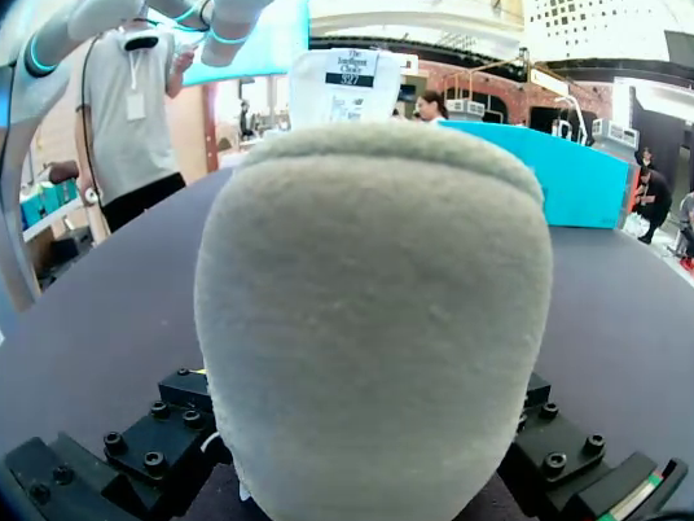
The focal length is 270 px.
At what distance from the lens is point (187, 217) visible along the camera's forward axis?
0.38m

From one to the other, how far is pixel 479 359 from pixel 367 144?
3.9 centimetres

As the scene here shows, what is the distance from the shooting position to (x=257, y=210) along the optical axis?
4.1cm

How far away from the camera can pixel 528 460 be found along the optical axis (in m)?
0.04

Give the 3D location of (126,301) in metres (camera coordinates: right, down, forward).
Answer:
(-0.205, 0.038, 0.190)

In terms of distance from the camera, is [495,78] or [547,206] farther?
[495,78]

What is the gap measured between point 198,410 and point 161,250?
290 mm

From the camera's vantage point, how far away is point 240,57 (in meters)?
1.05

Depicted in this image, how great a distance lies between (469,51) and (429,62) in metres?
1.05

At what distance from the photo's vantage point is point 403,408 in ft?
0.12

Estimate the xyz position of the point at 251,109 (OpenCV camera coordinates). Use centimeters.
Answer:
(-157.0, -244.7, 377.0)

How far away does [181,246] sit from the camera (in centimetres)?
28.9

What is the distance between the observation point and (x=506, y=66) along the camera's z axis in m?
4.15

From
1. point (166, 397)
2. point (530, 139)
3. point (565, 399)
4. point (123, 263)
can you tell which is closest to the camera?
point (166, 397)

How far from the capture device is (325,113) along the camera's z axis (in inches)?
6.42

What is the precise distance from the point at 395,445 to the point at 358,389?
0.01 meters

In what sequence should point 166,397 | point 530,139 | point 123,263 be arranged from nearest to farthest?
point 166,397 → point 123,263 → point 530,139

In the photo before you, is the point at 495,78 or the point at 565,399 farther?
the point at 495,78

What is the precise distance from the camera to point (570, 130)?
332.4 centimetres

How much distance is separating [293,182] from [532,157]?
0.38m

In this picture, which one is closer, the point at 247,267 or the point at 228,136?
the point at 247,267

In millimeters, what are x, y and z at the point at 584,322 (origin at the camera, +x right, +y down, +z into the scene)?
(193, 51, 156)

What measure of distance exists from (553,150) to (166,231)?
1.862ft
